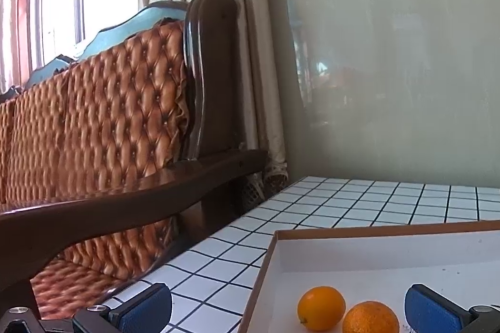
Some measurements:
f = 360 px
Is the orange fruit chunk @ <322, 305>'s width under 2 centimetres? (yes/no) No
